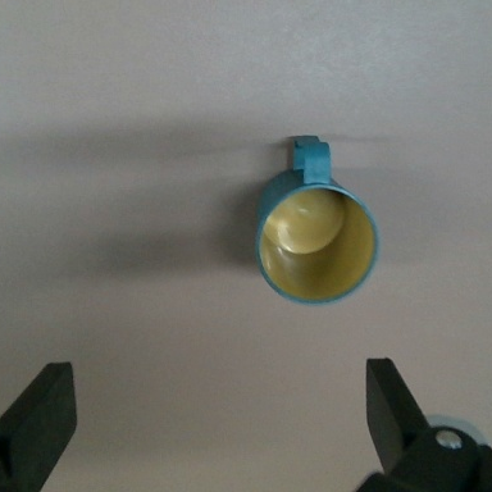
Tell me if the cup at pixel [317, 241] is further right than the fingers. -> yes
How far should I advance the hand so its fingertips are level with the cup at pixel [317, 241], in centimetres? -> approximately 25.3 cm
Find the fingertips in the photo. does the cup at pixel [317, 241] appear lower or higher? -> higher
